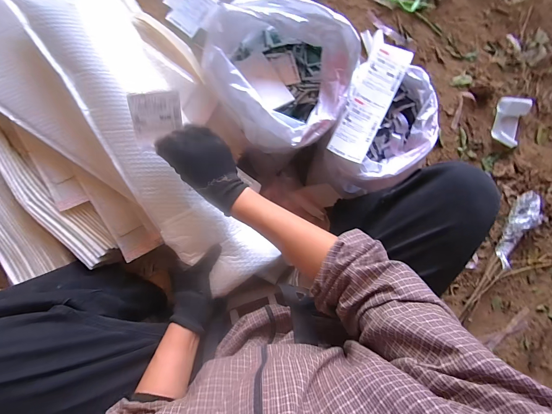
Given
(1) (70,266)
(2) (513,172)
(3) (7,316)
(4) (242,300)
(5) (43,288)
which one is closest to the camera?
(3) (7,316)

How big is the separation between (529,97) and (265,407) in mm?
1096

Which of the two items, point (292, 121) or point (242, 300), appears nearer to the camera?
point (292, 121)

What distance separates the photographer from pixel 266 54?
0.606m

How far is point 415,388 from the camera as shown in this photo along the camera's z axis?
0.221m

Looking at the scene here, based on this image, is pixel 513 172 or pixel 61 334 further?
pixel 513 172

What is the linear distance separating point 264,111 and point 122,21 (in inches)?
12.82

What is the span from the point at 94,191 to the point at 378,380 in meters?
0.584

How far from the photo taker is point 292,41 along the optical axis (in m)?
0.597

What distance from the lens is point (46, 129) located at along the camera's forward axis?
0.528m

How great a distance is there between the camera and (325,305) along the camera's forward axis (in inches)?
14.70

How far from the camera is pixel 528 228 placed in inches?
32.37

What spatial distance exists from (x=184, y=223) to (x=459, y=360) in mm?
419

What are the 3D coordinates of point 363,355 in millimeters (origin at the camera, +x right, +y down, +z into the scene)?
(91, 156, 293)

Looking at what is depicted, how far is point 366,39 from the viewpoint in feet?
2.581

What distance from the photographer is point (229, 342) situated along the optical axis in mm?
424

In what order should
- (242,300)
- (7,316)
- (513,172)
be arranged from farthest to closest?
(513,172) > (242,300) > (7,316)

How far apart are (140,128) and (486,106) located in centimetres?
96.6

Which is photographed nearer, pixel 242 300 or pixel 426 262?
pixel 426 262

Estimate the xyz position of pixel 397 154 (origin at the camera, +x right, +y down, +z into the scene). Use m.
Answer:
(0.286, -0.124, 0.659)

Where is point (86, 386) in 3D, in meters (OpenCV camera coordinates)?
(-0.251, 0.237, 0.369)

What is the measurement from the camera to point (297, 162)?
2.502 feet

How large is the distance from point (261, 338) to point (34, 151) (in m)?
0.560
